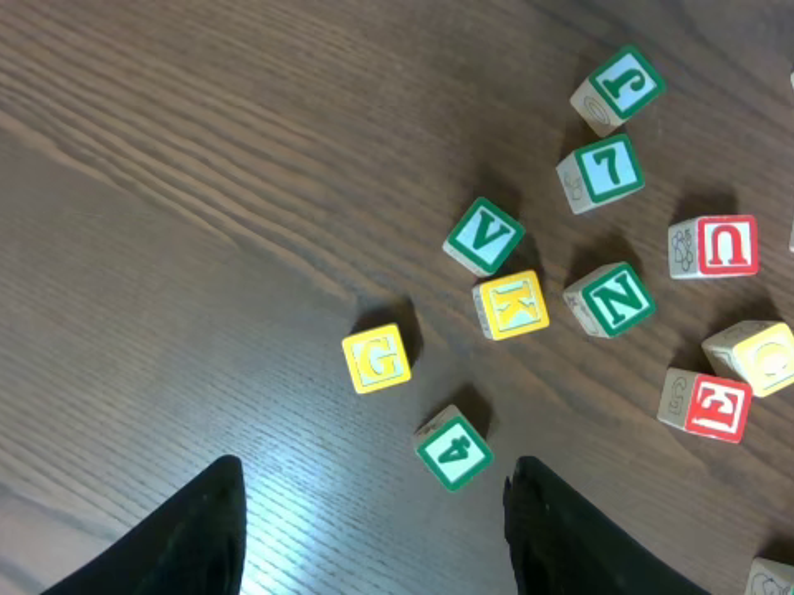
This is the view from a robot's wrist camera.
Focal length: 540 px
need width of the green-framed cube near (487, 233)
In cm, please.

Just about 3.1 cm.

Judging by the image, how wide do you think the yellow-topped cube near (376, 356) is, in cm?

I'd say 2.9 cm.

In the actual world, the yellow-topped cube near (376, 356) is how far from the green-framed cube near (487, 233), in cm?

Just about 8.5 cm.

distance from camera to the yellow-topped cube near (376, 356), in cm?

27.8 cm.

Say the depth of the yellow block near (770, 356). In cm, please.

26.8 cm from the camera.

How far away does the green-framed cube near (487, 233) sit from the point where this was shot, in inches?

It's about 10.9 in away.

